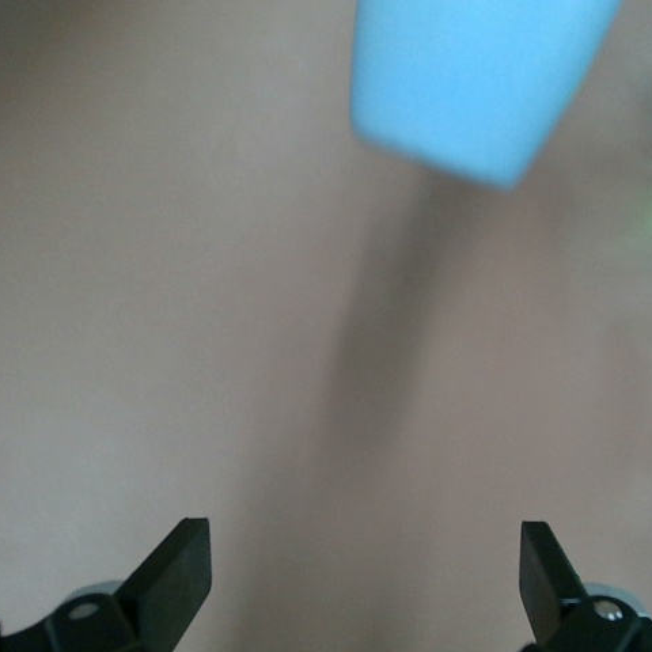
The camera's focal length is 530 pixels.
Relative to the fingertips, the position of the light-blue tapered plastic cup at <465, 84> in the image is higher.
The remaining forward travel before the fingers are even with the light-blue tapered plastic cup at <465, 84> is 0.091m.
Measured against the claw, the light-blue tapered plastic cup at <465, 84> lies right.
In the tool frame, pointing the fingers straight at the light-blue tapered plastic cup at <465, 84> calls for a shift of 0.040m right and 0.168m up.
